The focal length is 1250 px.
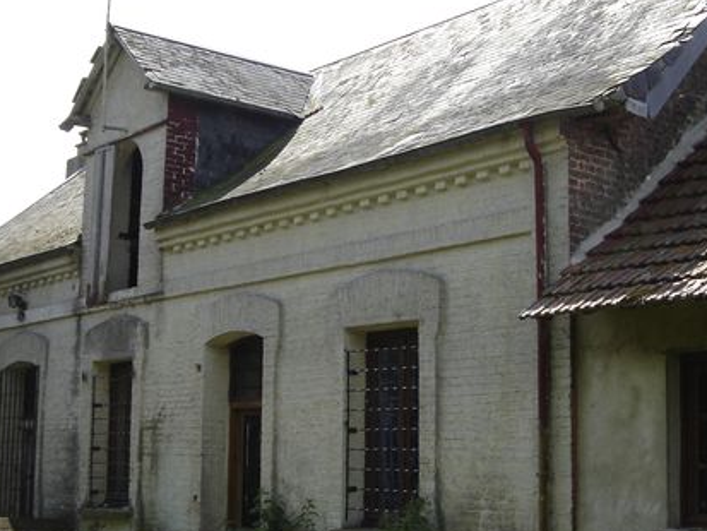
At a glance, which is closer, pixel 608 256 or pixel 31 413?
pixel 608 256

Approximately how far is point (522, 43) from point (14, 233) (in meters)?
10.8

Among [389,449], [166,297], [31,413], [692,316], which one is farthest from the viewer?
[31,413]

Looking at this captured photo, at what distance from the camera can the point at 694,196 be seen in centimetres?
1006

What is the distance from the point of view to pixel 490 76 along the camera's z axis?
499 inches

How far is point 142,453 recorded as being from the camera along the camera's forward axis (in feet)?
49.0

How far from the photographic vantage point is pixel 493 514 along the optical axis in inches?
409

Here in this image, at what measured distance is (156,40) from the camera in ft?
54.8

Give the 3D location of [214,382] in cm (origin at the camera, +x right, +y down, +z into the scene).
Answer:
(-157, 133, 1415)

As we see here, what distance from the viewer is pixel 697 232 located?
9.41 meters

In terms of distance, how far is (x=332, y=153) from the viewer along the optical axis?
43.3 ft

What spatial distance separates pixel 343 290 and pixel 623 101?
3557 millimetres

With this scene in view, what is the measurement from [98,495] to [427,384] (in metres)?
6.52

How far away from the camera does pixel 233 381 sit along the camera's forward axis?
563 inches

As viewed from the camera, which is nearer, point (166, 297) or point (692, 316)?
point (692, 316)

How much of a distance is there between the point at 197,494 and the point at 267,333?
2198 mm

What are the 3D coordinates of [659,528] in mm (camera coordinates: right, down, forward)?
(2257, 1936, 9202)

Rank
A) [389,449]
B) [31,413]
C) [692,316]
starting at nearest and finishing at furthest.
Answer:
[692,316] → [389,449] → [31,413]

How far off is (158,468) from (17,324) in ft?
15.3

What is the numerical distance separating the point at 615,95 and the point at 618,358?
2.08 m

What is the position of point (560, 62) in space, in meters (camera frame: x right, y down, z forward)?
(1.95, -1.91, 11.79)

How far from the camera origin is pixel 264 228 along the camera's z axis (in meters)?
13.4

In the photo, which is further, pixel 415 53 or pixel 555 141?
pixel 415 53
